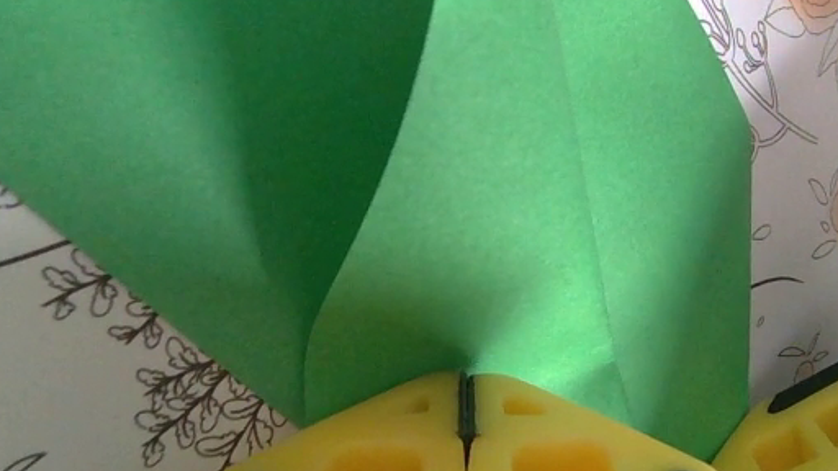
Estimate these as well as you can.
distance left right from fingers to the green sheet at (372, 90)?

Just about 1.1 cm left.

